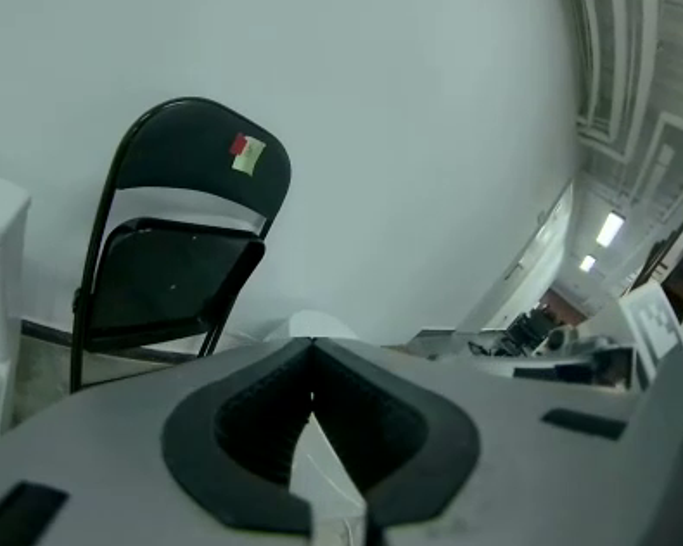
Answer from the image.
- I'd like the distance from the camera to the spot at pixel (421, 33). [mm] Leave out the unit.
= 565
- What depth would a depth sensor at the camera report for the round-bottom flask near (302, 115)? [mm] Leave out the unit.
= round-bottom flask not visible
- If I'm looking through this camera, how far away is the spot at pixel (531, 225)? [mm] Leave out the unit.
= 2221
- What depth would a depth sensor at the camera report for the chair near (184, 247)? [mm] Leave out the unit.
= 523
